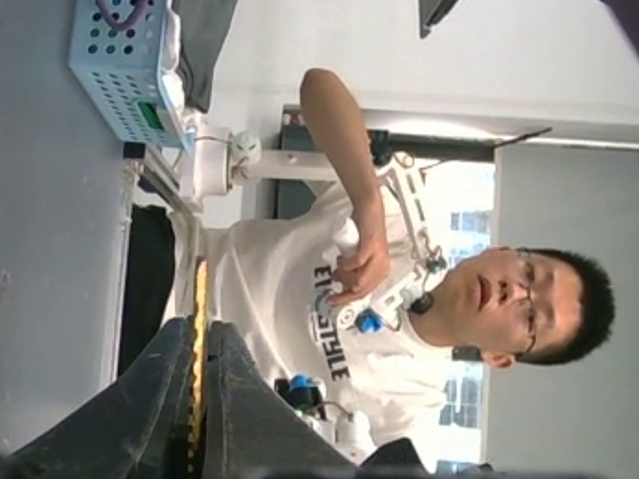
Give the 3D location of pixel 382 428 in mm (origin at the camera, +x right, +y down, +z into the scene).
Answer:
(91, 282, 1092)

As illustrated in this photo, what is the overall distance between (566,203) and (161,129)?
2.074 metres

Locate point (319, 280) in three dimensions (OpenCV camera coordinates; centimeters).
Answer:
(-0.3, 6.2, 109.0)

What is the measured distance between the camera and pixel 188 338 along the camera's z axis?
124mm

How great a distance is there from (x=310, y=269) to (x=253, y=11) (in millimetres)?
1463

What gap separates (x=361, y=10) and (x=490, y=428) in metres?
1.444

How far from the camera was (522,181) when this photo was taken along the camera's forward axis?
253.5cm

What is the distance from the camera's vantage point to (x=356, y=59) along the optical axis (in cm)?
237.1

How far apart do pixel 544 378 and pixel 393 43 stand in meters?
1.220

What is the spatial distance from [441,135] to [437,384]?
5.018 ft

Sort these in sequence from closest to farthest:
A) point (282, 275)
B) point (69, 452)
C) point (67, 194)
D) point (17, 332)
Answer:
point (69, 452), point (17, 332), point (67, 194), point (282, 275)

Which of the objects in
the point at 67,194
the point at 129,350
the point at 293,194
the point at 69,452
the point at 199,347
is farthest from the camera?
the point at 293,194

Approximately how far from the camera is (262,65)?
2.322m

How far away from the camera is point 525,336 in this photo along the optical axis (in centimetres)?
108.0

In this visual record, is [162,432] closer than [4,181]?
Yes

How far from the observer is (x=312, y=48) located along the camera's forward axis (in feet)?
7.702

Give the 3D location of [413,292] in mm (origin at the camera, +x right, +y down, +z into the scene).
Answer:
(131, 75, 1057)

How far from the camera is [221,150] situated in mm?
1098

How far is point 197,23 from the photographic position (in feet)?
2.138

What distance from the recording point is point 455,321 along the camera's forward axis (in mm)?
1070

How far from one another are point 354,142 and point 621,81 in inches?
71.88

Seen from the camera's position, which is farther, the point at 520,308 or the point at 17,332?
the point at 520,308

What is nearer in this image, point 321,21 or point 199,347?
point 199,347
